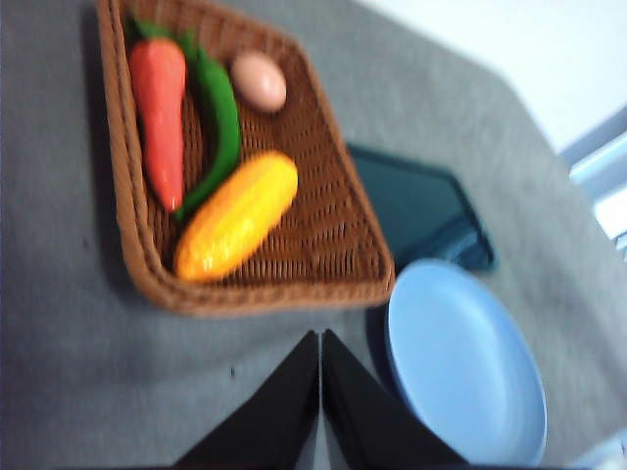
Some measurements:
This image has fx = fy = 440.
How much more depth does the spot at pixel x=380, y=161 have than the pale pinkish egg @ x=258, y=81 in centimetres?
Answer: 13.5 centimeters.
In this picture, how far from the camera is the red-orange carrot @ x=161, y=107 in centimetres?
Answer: 31.9 centimeters.
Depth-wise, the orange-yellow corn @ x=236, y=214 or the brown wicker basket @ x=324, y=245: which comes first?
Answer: The orange-yellow corn.
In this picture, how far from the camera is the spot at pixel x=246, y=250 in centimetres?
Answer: 29.3 centimeters.
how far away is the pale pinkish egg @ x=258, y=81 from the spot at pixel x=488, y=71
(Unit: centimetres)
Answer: 84.7 centimeters.
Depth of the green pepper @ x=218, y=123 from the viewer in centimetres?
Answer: 35.5 centimeters.
